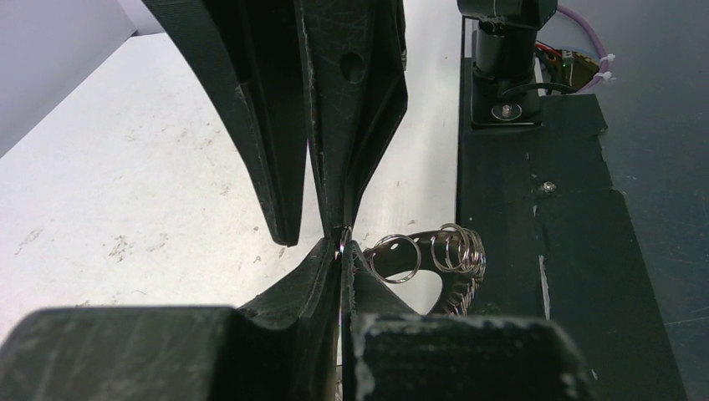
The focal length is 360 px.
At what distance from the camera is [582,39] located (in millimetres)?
449

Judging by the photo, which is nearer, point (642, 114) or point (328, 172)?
point (328, 172)

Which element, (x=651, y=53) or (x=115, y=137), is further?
(x=115, y=137)

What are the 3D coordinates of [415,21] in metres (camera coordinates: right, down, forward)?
(0.099, -0.286, 0.560)

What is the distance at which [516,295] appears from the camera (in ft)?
0.89

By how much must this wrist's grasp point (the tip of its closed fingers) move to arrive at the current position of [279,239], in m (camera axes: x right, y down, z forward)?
(-0.027, -0.002, 0.011)

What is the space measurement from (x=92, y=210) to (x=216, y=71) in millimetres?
427

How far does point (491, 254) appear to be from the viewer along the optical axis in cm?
29.5

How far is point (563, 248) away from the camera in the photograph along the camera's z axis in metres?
0.28

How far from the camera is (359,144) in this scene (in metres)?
0.14

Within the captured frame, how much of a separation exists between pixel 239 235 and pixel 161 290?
88 millimetres

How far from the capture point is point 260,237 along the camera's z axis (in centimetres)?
35.8

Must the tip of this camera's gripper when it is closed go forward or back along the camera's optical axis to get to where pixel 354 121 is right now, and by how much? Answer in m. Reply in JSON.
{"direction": "back", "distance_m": 0.028}

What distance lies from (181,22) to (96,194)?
0.45 m

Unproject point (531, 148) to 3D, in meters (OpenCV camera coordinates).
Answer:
(0.176, -0.056, 0.354)

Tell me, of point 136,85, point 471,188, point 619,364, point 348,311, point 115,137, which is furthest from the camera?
point 136,85

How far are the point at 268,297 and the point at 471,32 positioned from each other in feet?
1.76

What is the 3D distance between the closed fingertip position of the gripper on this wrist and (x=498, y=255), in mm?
192

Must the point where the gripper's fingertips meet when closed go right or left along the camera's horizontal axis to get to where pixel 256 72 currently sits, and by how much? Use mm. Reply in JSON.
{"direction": "left", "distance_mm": 29}

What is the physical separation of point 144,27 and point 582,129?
927 millimetres

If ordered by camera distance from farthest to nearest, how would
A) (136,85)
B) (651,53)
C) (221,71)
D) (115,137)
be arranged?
1. (136,85)
2. (115,137)
3. (651,53)
4. (221,71)

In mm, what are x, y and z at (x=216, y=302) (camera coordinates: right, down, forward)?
(-121, 87, 322)

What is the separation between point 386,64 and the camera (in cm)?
13.8

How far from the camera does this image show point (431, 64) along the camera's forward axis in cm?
48.0

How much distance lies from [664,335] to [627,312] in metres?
0.02

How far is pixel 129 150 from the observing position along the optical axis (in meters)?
0.51
